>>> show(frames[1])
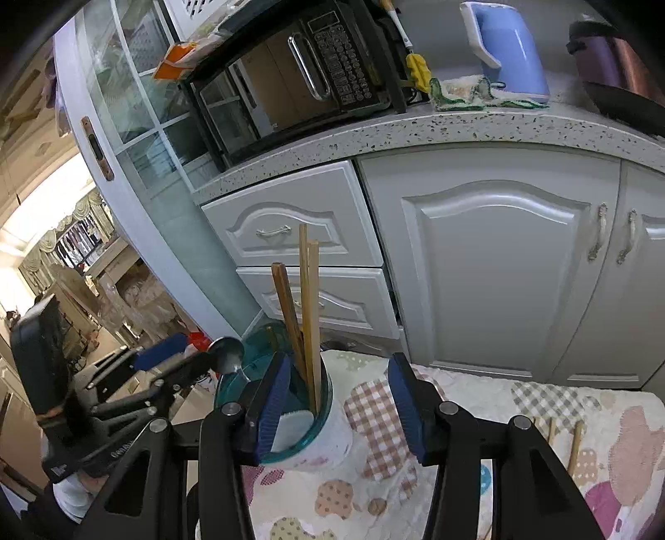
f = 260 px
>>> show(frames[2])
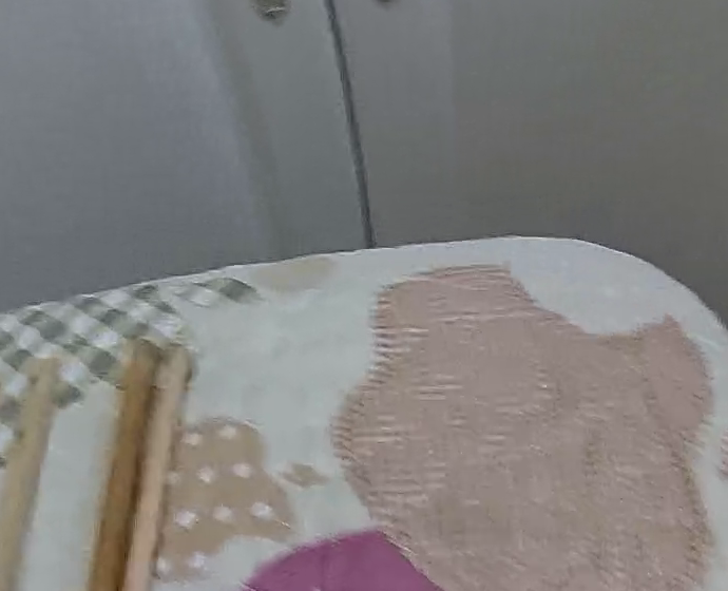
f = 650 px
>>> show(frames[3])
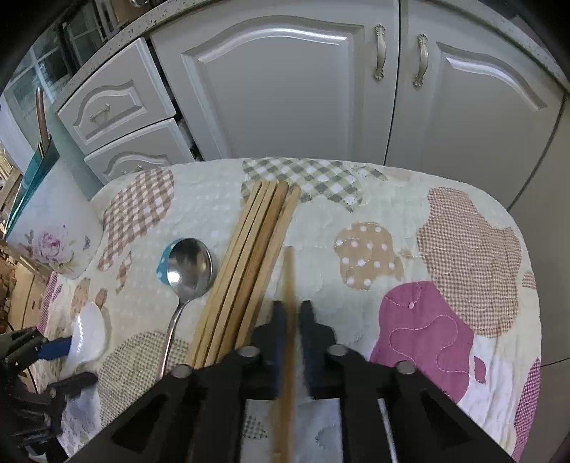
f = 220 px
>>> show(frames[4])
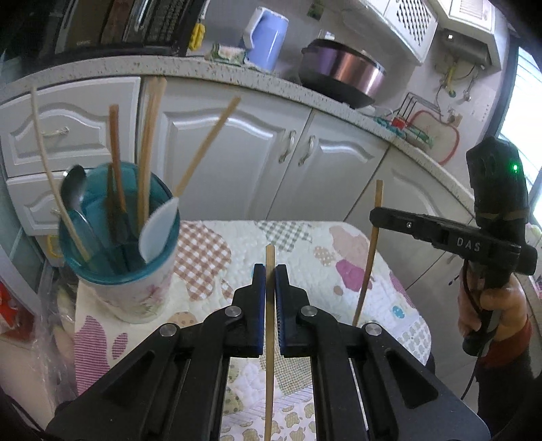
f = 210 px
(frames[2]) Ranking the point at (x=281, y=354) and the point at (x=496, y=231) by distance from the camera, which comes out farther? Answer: the point at (x=496, y=231)
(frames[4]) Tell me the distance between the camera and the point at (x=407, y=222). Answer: 0.150 m
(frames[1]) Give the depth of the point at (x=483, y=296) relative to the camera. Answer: 0.449 m
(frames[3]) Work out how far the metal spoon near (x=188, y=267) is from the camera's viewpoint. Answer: 0.132 m
